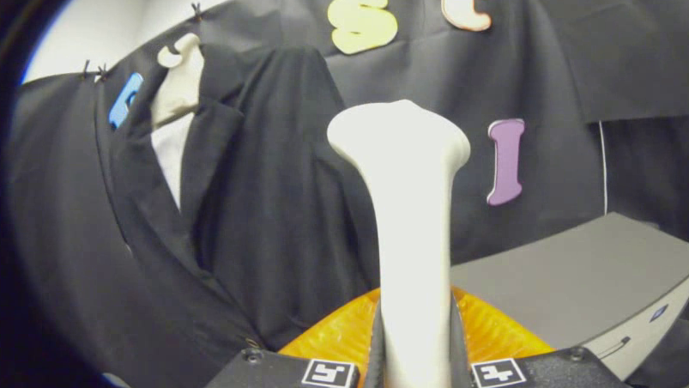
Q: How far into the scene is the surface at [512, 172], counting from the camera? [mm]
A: 735
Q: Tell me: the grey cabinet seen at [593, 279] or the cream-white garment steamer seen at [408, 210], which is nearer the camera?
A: cream-white garment steamer
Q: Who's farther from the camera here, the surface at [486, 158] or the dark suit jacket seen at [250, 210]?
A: surface at [486, 158]
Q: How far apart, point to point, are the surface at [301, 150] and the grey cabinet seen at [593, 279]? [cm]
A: 48
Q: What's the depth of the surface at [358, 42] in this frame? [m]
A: 0.70
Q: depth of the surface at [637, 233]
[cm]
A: 30
